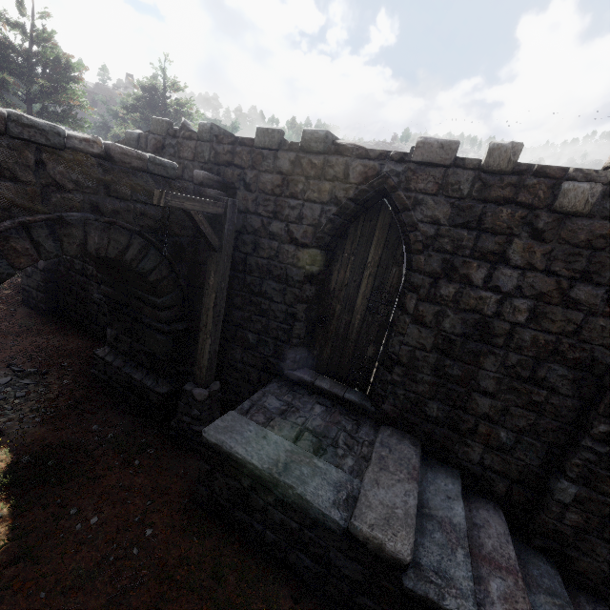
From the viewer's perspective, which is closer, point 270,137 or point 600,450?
point 600,450

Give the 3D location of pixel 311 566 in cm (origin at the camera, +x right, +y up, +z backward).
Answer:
(8, -353, -412)

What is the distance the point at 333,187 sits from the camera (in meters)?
5.40

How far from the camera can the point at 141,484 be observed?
16.6 ft

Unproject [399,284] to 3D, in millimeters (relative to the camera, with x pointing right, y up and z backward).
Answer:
(1732, 374, -5570)

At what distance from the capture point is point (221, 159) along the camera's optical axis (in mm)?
6250

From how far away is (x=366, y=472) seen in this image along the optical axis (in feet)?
14.8

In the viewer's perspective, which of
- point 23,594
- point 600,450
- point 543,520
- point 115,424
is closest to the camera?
point 23,594

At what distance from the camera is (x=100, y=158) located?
4.29m

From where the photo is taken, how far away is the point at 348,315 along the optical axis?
610 cm

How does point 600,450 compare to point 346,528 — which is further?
point 600,450

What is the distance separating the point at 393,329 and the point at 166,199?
13.9ft

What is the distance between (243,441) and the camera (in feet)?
15.0

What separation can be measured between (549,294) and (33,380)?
9.98 m

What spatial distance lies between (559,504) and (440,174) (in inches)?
204

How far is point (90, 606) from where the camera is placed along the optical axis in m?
3.49

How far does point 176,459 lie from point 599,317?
7177mm

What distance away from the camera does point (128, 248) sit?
4.97 metres

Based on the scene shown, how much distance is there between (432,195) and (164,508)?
6437mm

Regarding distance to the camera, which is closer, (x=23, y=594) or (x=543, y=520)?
(x=23, y=594)

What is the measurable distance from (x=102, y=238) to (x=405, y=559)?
5780 mm

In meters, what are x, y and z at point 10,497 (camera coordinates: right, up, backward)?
(-4.25, -2.76, -4.39)

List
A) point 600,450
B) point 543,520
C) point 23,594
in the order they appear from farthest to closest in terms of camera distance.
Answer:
1. point 543,520
2. point 600,450
3. point 23,594
